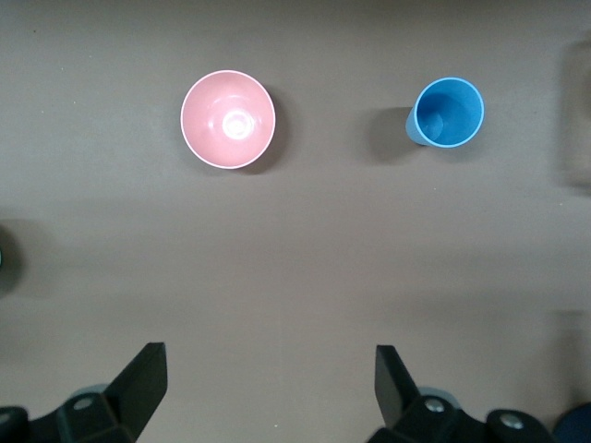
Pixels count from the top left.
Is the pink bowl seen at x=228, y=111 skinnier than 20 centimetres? Yep.
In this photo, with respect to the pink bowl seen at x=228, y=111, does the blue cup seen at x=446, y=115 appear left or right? Right.
